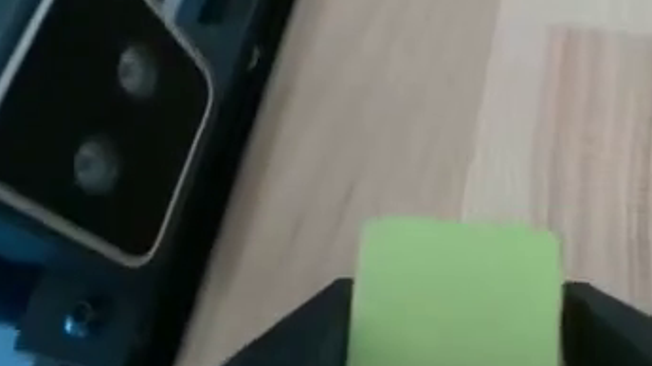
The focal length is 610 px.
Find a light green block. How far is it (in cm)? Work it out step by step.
Pixel: (459, 281)
Edges: (350, 317), (558, 332)
Size in the image = sqrt((558 - 350)^2 + (332 - 317)^2) = 209 px
True size ≈ 2.8 cm
Distance from the camera = focal length * true size / size in the image = 610 * 2.8 / 209 = 8.2 cm
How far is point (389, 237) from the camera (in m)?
0.088
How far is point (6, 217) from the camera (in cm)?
8.2
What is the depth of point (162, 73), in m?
0.106
